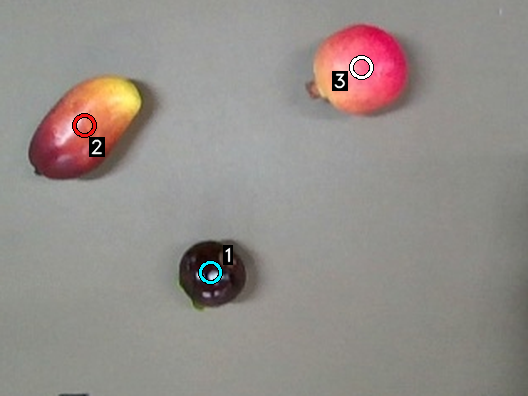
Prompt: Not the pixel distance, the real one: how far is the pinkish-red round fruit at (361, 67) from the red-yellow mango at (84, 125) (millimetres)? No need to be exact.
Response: ~255 mm

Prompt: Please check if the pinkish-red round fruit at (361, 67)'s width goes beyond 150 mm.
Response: Nope

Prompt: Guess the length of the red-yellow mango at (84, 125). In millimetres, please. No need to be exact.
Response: ~120 mm

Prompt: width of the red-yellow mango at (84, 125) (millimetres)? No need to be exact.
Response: ~64 mm

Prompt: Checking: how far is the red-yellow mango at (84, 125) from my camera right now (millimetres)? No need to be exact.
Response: ~583 mm

